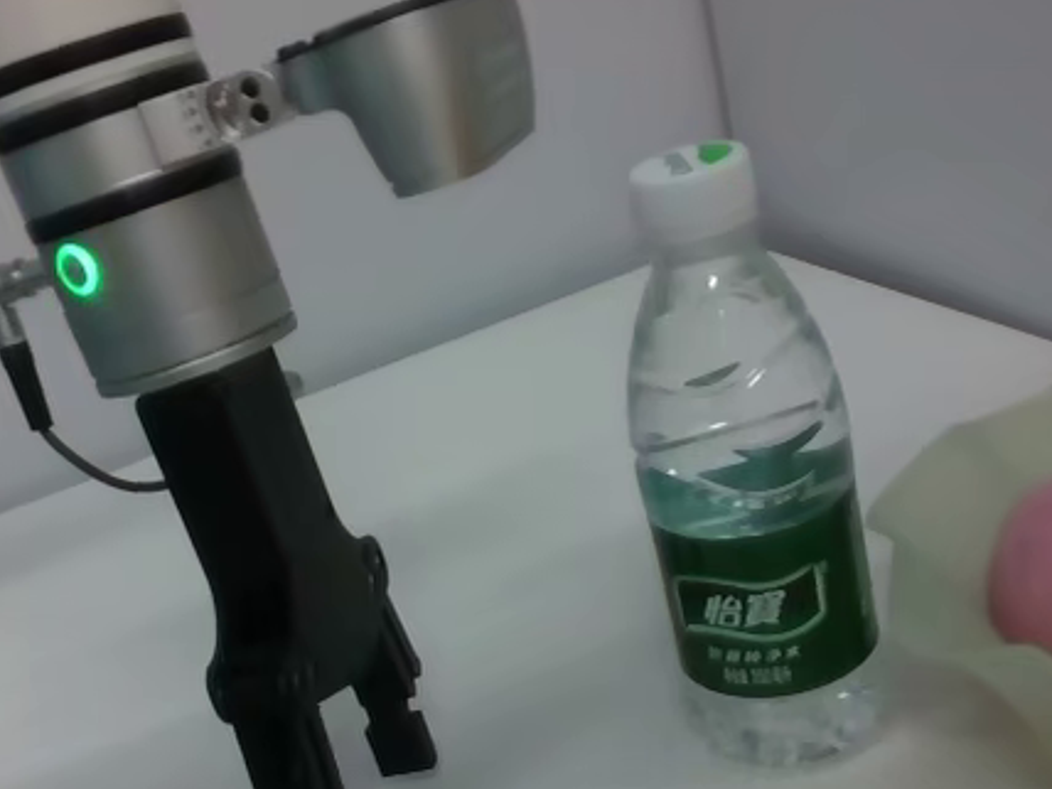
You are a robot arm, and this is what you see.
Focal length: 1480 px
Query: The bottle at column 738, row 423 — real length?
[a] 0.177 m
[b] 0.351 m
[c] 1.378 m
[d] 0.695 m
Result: a
